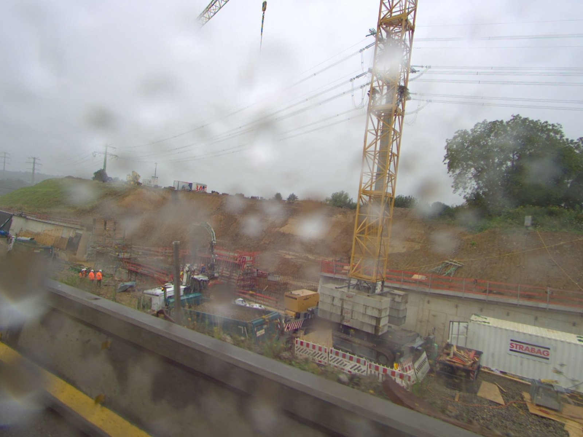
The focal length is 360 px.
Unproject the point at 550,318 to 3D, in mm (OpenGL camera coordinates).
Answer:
(18467, -6888, -26565)

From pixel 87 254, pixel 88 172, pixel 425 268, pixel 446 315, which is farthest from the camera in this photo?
pixel 87 254

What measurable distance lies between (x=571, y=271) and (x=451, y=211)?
2397 cm

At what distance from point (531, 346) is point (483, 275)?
13.1 m

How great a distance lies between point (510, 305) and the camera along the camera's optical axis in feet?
91.6

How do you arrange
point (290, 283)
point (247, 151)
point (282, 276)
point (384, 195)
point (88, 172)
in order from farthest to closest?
point (282, 276), point (290, 283), point (384, 195), point (247, 151), point (88, 172)

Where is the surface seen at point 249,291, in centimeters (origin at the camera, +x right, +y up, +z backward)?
(-470, -765, -3891)

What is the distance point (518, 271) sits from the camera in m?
32.5

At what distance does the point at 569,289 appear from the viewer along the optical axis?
95.9 ft

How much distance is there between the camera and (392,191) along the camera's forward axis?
22.6 m

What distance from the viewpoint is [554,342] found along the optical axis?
2013 centimetres

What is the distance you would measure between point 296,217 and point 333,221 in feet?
27.0

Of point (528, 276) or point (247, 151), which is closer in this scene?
point (247, 151)

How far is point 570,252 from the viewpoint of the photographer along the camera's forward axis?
33590 mm

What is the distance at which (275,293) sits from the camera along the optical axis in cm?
4108

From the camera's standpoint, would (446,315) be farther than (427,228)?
No

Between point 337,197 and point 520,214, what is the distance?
4260 centimetres

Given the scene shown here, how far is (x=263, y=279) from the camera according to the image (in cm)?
4799

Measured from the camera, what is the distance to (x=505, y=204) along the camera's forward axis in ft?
156

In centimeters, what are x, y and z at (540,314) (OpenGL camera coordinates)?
(1797, -672, -2690)

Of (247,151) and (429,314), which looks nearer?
(247,151)

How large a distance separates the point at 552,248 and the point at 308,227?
37.8 meters

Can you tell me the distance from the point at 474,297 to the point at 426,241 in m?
22.2
